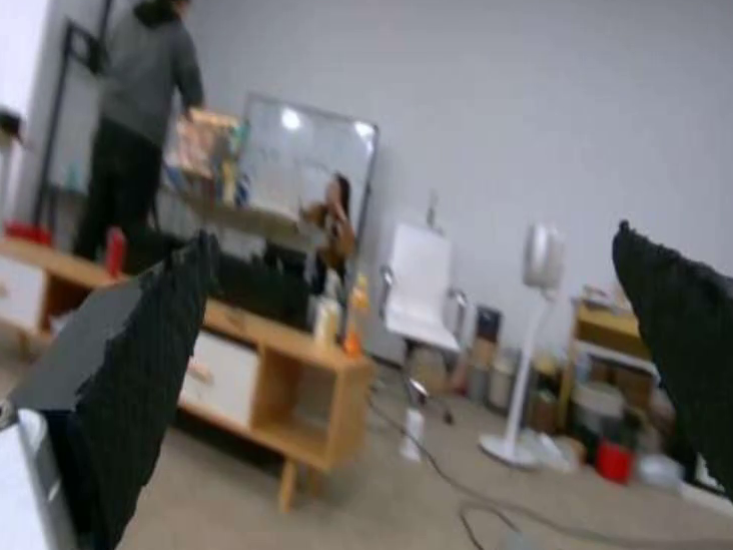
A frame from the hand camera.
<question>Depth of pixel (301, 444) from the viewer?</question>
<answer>62 in.</answer>
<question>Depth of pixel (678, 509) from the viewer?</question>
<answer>105 in.</answer>
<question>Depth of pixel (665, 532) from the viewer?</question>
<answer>90 in.</answer>
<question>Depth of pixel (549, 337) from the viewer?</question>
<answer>168 in.</answer>
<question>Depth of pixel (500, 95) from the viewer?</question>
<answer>175 in.</answer>
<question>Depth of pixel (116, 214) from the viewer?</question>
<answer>101 in.</answer>
